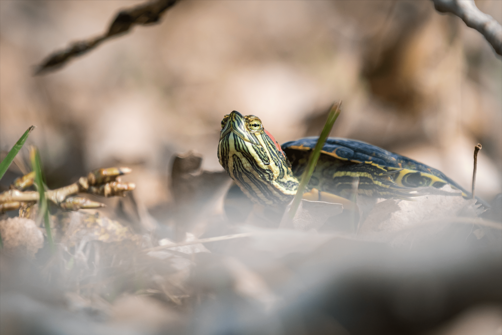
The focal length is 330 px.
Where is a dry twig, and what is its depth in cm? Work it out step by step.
Location: (475, 166)
Endpoints: (472, 198), (478, 143)
Apparent size = √((478 - 472)² + (198 - 143)²) = 55 px
Real size ≈ 3.2 cm
Depth = focal length × real size / apparent size = 330 × 3.2 / 55 = 19.2 cm
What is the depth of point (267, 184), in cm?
30.3
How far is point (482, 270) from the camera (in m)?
0.158
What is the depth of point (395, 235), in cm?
18.3
